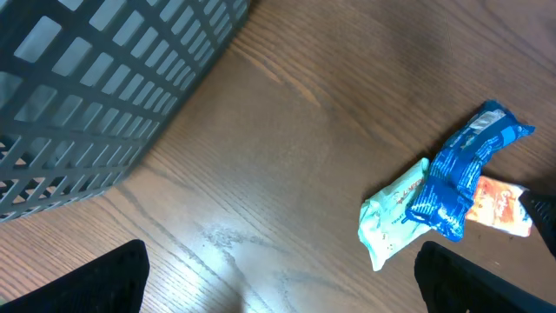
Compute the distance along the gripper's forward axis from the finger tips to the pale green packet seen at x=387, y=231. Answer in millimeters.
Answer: 184mm in the pointing direction.
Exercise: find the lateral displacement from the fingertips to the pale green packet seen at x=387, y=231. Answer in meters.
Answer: Maybe 0.124m right.
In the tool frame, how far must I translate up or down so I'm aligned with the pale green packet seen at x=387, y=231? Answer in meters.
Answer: You'd move 0.148m down.
